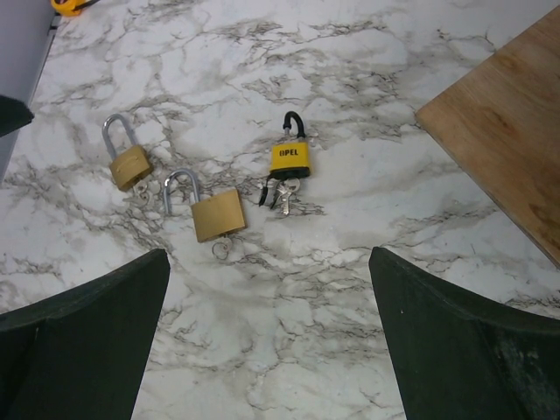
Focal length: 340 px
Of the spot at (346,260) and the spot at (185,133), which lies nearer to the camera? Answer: the spot at (346,260)
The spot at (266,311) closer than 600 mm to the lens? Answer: yes
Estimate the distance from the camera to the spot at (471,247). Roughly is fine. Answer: 355 mm
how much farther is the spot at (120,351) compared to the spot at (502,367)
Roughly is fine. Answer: 46 mm
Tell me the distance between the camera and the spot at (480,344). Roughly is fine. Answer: 68 mm
